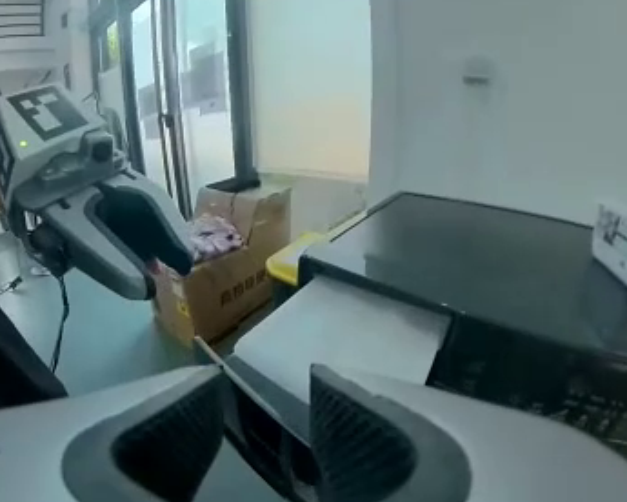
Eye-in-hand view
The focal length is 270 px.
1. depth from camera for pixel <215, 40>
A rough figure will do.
147 cm
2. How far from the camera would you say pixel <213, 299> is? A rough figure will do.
114 cm
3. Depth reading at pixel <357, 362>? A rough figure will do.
26 cm
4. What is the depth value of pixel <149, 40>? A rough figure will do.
172 cm
